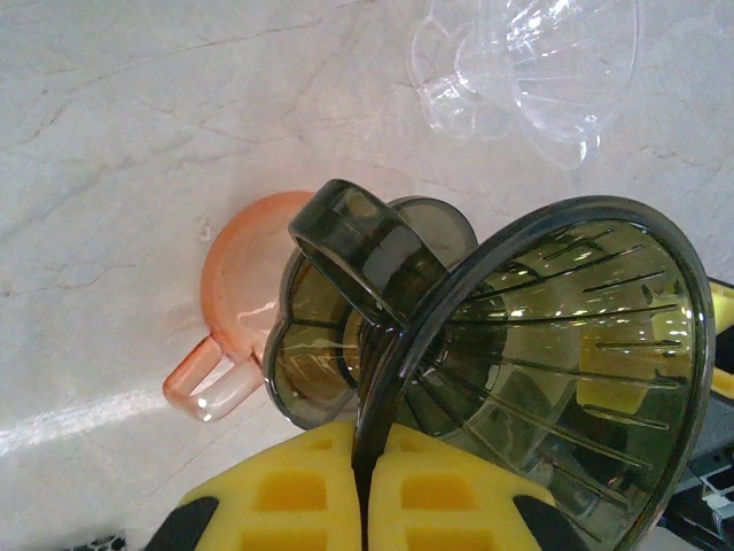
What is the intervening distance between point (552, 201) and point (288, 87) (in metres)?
0.222

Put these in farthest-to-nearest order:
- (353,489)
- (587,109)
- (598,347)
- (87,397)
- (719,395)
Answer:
(587,109) > (87,397) > (719,395) > (598,347) > (353,489)

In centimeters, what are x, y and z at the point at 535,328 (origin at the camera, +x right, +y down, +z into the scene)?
(5.7, 1.7, 14.7)

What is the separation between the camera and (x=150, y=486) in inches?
9.42

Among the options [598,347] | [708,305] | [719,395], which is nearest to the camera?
[708,305]

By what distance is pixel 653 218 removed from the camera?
0.097 m

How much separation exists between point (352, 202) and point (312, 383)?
8.3cm

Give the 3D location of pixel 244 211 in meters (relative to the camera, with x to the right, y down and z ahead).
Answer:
(-0.059, -0.033, 0.228)

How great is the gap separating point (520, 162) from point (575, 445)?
23.8 centimetres

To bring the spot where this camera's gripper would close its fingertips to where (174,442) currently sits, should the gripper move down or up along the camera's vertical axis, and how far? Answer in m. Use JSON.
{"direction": "down", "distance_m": 0.054}

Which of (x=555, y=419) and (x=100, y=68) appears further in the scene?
(x=100, y=68)

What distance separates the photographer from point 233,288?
0.239 metres

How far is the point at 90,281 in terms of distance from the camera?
21.0 centimetres

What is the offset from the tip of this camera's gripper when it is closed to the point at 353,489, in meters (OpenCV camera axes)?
(-0.002, -0.005, -0.028)

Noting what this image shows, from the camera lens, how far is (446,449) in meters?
0.077

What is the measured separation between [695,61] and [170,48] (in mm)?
453

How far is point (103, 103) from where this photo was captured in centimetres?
20.1

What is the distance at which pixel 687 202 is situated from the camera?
443 mm

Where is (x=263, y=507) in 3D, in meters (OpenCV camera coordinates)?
(-0.014, 0.033, 0.063)

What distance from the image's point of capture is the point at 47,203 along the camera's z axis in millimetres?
197

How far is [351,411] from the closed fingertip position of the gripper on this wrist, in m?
0.065

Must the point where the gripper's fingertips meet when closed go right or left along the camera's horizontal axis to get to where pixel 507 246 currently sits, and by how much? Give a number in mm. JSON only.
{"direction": "right", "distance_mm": 25}

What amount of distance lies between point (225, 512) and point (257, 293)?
0.636ft

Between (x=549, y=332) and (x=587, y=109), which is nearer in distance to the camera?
(x=549, y=332)

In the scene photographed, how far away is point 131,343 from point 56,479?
74 millimetres

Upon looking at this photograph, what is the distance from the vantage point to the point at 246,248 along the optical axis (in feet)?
0.770
